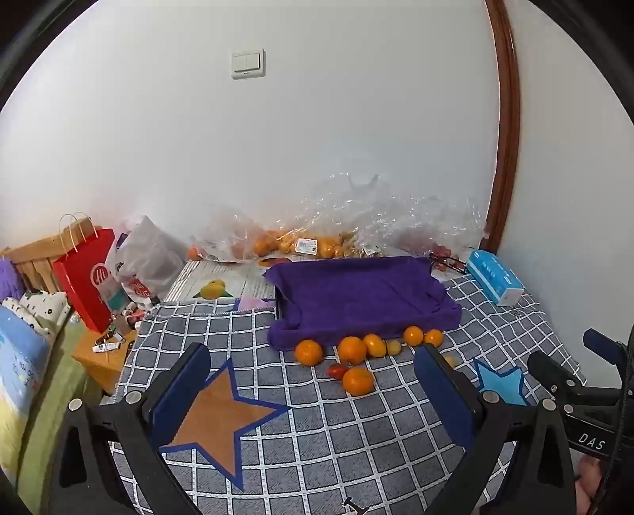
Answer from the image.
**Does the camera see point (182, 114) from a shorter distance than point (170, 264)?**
yes

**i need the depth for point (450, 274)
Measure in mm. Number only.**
558

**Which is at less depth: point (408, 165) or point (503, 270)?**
point (503, 270)

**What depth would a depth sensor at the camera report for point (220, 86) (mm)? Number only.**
457

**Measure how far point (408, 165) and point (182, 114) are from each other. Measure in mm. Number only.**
649

